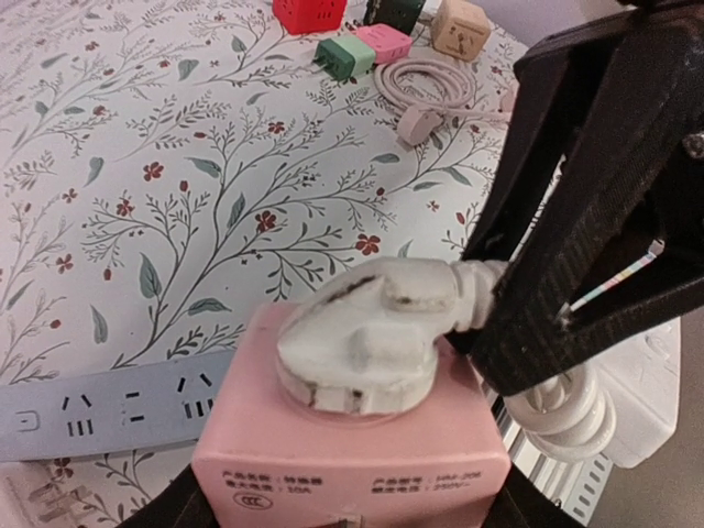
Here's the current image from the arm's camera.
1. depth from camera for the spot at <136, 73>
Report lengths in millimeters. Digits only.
281
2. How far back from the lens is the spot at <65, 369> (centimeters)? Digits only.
18.0
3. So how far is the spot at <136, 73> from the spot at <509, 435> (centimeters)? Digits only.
43.5
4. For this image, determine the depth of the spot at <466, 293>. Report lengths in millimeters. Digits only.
67
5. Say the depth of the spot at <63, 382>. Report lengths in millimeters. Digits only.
155
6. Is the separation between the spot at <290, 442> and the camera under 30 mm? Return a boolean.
False
